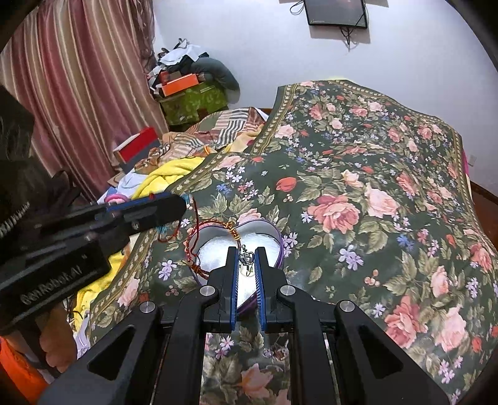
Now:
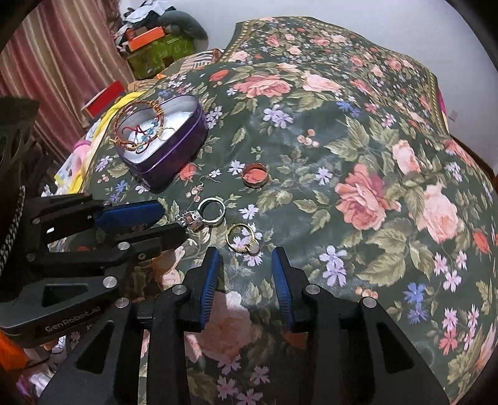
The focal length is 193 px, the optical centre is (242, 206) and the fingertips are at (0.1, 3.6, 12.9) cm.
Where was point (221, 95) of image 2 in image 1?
[295, 218]
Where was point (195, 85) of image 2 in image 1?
[259, 189]
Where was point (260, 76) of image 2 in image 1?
[330, 196]
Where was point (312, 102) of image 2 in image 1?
[379, 241]
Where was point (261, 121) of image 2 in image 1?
[337, 262]
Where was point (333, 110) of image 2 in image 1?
[394, 246]
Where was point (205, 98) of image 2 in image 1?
[276, 215]
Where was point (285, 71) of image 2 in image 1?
[350, 186]
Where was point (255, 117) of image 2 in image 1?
[331, 256]
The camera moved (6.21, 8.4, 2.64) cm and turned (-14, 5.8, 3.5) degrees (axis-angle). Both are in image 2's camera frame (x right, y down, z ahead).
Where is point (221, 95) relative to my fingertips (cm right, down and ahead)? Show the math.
Match in image 1: (295, 218)
Lens distortion: too large to triangulate
Depth by eye ≈ 19.3 cm
Right of the camera ≈ -2.4 cm
Down from the camera ≈ -12.6 cm
From the fingertips = (right, down, depth) − fingertips = (-2.4, -12.6, 19.3) − (0.1, 3.6, 12.9) = (-2.5, -16.2, 6.4) cm
Between the fingers? no
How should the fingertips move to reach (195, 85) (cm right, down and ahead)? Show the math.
Match in image 1: (259, 189)
Lens distortion: too large to triangulate
Depth by eye ≈ 23.7 cm
Right of the camera ≈ -6.9 cm
Down from the camera ≈ -17.7 cm
From the fingertips = (right, down, depth) − fingertips = (-6.9, -17.7, 23.7) − (0.1, 3.6, 12.9) = (-7.0, -21.3, 10.8) cm
Between the fingers? no
